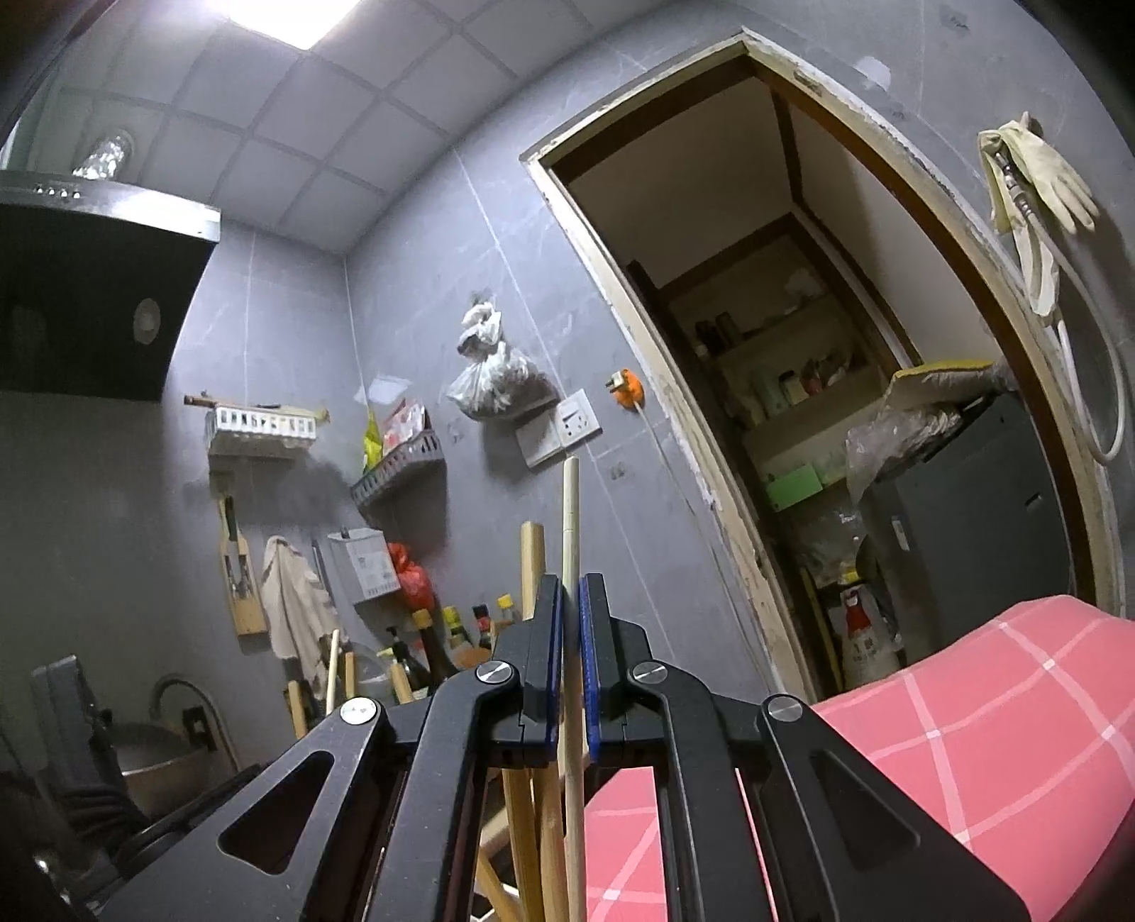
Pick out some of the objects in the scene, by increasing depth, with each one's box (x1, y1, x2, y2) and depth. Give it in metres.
white plastic basket: [206, 405, 317, 458], 0.677 m
beige cloth: [261, 535, 339, 699], 0.719 m
orange plug: [607, 368, 645, 410], 0.760 m
white plastic bag: [446, 301, 555, 421], 0.813 m
white plastic box: [328, 528, 400, 605], 0.879 m
white plastic bag: [846, 405, 962, 505], 0.912 m
gray plastic basket: [350, 429, 444, 509], 0.913 m
red plastic bag: [397, 562, 435, 611], 0.951 m
white plastic bag: [787, 499, 867, 587], 1.639 m

